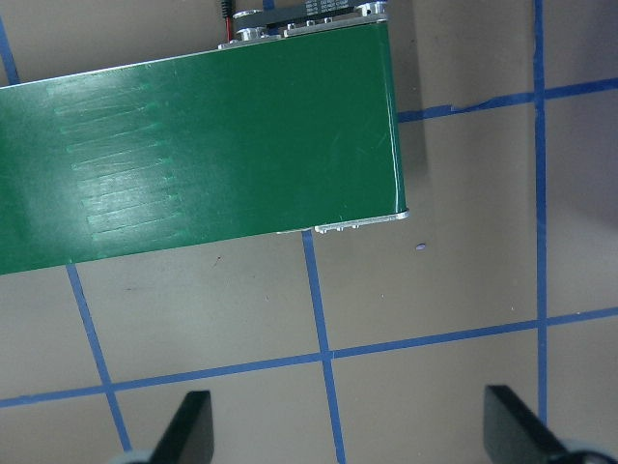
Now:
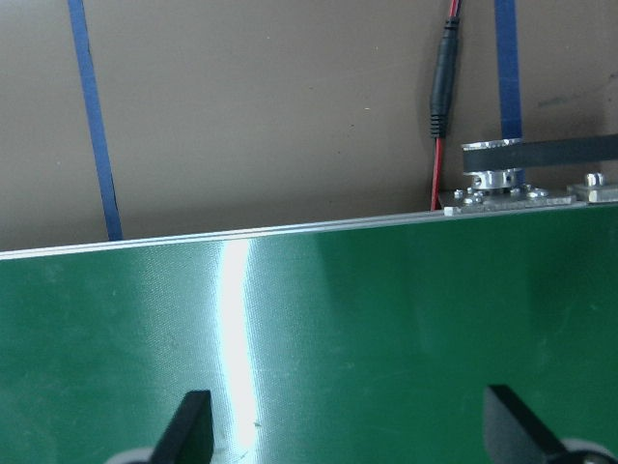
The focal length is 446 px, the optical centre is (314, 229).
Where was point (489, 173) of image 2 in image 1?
[248, 30]
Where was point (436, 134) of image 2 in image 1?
[226, 15]
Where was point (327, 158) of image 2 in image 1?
[162, 32]
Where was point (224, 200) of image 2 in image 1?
[95, 65]
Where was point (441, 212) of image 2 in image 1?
[217, 47]
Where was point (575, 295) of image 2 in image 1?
[286, 89]
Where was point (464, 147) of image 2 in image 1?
[233, 16]
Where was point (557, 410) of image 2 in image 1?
[286, 153]
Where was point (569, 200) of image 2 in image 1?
[276, 37]
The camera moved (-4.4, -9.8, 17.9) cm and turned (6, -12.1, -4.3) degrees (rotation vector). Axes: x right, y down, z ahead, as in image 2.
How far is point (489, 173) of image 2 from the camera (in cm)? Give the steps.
Match in image 1: (248, 30)
Lens distortion: small
With the camera's turn undone = (248, 30) rotated by (-6, 12.1, 4.3) degrees = (356, 84)
Parallax in x = 356 - 489 = -133 px
Pixels from centre = 356 - 314 = 42 px
Depth = (focal length * move right - pixels from centre * move ahead) / parallax = (446 * (-4.4) - 42 * 17.9) / (-133) = (-1962.4 - 751.8) / (-133) = -2714.2 / (-133) = 20.4 cm
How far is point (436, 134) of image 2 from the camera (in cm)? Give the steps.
Match in image 1: (226, 15)
Lens distortion: small
With the camera's turn undone = (226, 15) rotated by (-6, 12.1, 4.3) degrees = (337, 71)
Parallax in x = 337 - 436 = -99 px
Pixels from centre = 337 - 314 = 23 px
Depth = (focal length * move right - pixels from centre * move ahead) / parallax = (446 * (-4.4) - 23 * 17.9) / (-99) = (-1962.4 - 411.7) / (-99) = -2374.1 / (-99) = 24.0 cm
